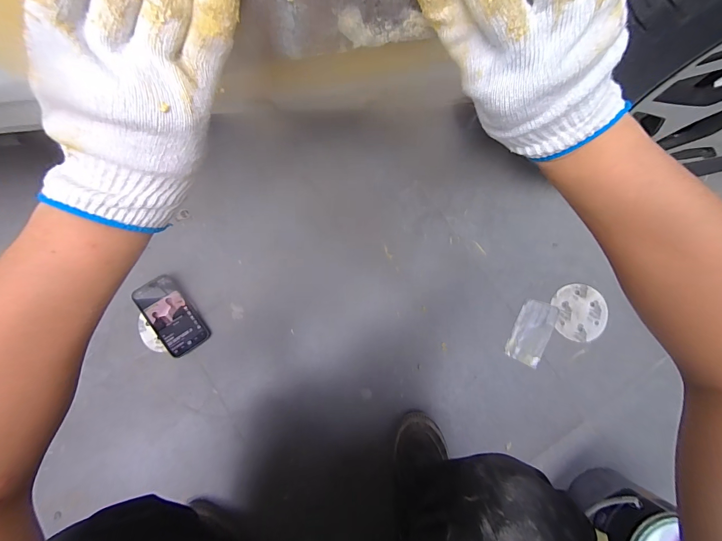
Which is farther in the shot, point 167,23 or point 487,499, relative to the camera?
point 487,499

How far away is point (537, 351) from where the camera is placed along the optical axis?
68.4 cm

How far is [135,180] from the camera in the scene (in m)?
0.21

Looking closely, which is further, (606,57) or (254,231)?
(254,231)

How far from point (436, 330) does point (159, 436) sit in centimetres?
62.0

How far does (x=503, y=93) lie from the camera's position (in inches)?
7.95

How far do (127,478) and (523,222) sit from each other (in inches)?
39.11

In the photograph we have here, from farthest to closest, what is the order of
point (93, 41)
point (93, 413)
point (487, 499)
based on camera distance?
1. point (93, 413)
2. point (487, 499)
3. point (93, 41)

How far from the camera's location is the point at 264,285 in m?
0.72

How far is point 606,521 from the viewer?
530mm

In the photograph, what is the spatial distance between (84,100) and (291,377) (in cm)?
60.8

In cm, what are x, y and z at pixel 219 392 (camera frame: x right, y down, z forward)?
(-29.7, 25.7, 68.2)

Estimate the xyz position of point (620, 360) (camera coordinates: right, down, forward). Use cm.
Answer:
(52.9, 18.3, 65.9)

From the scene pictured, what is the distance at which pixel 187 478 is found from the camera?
2.136ft

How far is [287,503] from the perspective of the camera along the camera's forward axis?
25.03 inches

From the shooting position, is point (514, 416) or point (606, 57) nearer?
point (606, 57)

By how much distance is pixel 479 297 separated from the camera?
71.2 centimetres

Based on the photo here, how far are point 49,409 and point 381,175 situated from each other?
641mm

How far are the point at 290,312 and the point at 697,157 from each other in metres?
0.89

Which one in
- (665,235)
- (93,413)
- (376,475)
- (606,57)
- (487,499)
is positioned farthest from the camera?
(93,413)

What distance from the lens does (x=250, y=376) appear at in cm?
68.9

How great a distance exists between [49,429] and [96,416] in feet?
2.15

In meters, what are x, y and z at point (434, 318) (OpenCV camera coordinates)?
(0.161, 0.105, 0.708)
